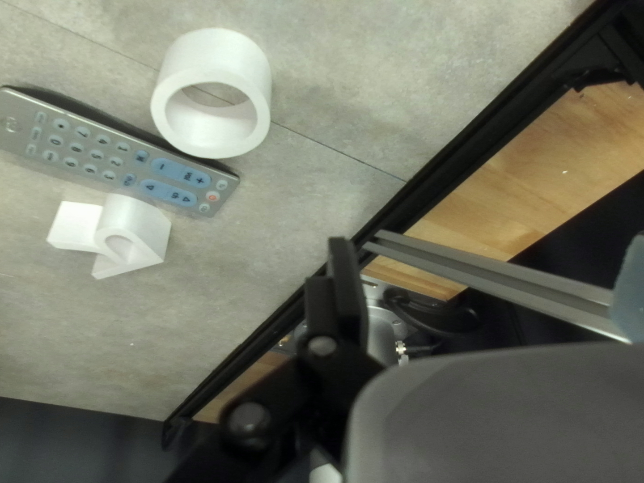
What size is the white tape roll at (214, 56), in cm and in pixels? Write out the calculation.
Actual span: about 7.2 cm
Opposite edges: (208, 157), (214, 28)
Span in the image = sqrt((214 - 208)^2 + (157 - 28)^2) = 129 px
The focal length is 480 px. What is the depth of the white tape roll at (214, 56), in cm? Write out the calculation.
Depth = focal length * actual span / span in the image = 480 * 7.2 / 129 = 26.8 cm
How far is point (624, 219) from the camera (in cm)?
37.2
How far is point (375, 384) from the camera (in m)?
0.083
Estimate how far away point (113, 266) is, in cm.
38.1
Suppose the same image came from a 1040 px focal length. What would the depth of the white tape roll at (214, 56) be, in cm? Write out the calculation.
Depth = focal length * actual span / span in the image = 1040 * 7.2 / 129 = 58.0 cm
